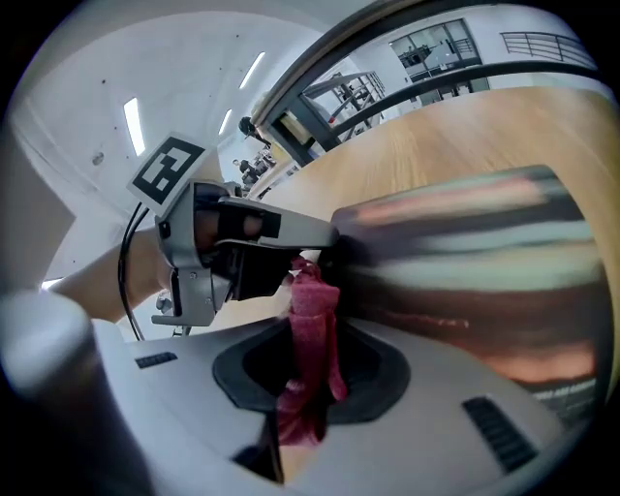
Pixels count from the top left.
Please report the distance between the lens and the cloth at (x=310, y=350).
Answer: 8.1 centimetres.
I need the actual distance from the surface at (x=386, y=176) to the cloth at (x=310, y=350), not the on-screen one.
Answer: 19.8 centimetres.
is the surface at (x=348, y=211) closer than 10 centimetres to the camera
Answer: No.
